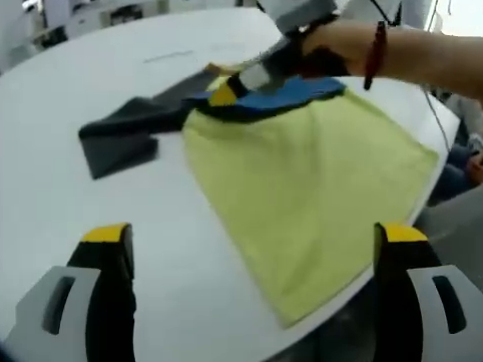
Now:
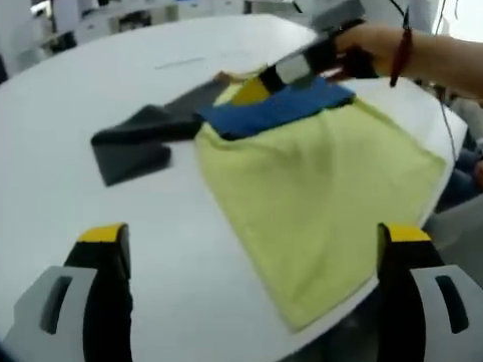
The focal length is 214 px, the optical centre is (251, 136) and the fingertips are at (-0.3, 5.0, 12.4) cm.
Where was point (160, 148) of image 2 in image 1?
[148, 140]
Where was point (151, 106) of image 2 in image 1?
[139, 98]
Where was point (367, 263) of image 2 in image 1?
[359, 257]
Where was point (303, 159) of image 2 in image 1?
[291, 151]
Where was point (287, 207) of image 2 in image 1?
[275, 199]
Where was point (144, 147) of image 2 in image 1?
[131, 139]
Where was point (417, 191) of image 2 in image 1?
[409, 184]
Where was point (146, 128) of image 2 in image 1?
[134, 120]
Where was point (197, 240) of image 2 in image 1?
[186, 233]
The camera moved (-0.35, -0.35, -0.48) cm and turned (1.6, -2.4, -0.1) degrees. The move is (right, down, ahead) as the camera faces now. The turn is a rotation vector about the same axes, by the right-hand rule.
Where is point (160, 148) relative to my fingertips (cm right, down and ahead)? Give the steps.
Match in image 1: (148, 140)
Lens distortion: small
Corrected for the turn = (148, 140) rotated by (-1.6, 2.4, 0.1) degrees = (159, 146)
Shift in y = 146 - 148 = -2 px, too small to triangulate
Estimated depth: about 25.9 cm
Right of the camera: about -11.7 cm
Down from the camera: about 1.5 cm
Offset = (right, down, depth) - fingertips = (-11.7, 1.5, 25.9) - (-0.3, 5.0, 12.4) = (-11.4, -3.5, 13.5) cm
If I closed now, would that point be between the fingertips? no
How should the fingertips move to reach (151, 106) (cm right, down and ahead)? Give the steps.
Match in image 1: (139, 98)
Lens distortion: too large to triangulate
Estimated depth: about 31.2 cm
Right of the camera: about -15.9 cm
Down from the camera: about -4.8 cm
Offset = (right, down, depth) - fingertips = (-15.9, -4.8, 31.2) - (-0.3, 5.0, 12.4) = (-15.6, -9.8, 18.8) cm
If I closed now, would that point be between the fingertips? no
